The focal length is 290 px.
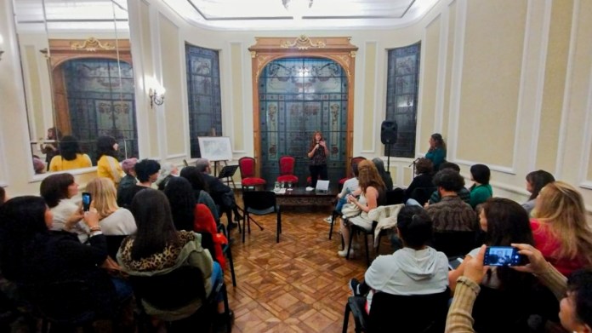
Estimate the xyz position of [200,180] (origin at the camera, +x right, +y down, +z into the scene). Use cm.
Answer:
(-94, 14, 282)

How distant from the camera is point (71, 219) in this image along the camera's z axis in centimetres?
187

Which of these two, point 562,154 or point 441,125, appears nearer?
point 562,154

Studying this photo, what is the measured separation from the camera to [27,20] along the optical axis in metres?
2.60

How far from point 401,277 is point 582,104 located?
7.55 feet

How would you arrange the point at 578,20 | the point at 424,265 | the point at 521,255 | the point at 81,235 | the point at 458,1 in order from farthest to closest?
the point at 458,1, the point at 578,20, the point at 81,235, the point at 424,265, the point at 521,255

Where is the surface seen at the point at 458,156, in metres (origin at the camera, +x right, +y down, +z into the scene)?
(2.47, -0.16, 4.35)

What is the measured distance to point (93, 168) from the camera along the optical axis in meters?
3.36

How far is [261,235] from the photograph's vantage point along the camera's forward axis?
405 centimetres

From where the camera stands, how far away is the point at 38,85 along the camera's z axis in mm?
2705

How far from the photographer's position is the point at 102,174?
3293mm

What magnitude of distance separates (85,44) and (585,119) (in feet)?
16.5

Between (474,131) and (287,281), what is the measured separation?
322 centimetres

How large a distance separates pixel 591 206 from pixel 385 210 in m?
1.55

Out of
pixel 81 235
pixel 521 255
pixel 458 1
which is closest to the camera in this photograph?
pixel 521 255

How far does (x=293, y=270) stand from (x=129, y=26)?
13.0 feet

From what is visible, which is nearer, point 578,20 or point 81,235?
point 81,235

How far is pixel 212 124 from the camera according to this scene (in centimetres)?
653

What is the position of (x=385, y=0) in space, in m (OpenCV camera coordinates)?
(1.72, -3.18, 5.48)

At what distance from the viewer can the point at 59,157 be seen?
9.66 feet

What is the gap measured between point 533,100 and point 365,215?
6.65 feet

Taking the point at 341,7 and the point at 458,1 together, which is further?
the point at 341,7

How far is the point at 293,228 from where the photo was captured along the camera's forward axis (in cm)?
432
